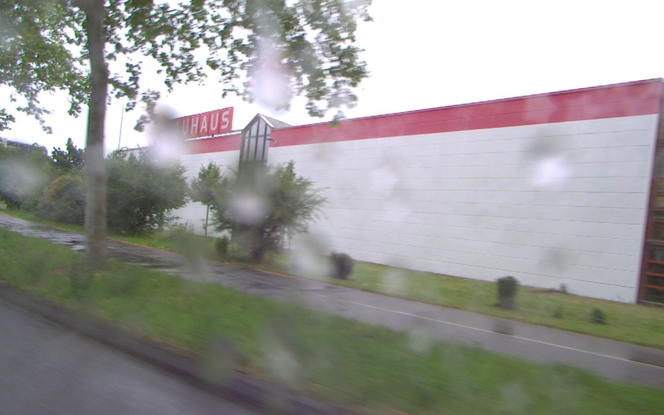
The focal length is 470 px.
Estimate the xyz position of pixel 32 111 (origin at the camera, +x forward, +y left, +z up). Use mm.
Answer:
(21296, 12692, 3850)

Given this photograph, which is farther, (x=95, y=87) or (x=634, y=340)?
(x=95, y=87)

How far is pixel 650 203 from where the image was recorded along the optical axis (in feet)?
59.5

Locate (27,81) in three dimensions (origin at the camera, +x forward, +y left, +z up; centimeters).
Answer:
(1981, 1194, 472)

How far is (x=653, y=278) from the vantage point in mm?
18734

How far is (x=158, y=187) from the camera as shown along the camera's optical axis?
22.8 metres

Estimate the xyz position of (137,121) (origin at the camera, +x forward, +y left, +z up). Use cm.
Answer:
(1503, 589, 249)

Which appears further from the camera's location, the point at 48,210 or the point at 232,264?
the point at 48,210

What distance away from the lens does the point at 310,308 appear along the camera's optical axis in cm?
913

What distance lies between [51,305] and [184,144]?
44088 millimetres

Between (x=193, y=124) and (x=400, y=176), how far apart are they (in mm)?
27718

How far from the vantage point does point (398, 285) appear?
613 inches

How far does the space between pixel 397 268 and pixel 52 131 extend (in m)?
17.7

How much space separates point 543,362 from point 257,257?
41.8 ft

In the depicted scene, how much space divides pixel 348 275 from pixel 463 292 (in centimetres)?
383

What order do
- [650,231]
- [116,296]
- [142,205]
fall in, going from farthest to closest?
[142,205] > [650,231] > [116,296]

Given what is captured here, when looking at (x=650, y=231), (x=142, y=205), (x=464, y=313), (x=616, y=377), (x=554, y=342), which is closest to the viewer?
(x=616, y=377)

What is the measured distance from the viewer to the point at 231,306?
8.44 m

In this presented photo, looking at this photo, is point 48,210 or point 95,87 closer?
point 95,87

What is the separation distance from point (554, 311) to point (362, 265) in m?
13.8

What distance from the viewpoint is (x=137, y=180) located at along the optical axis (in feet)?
75.3

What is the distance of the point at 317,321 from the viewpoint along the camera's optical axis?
7.88m

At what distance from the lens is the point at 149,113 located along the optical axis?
49.7ft
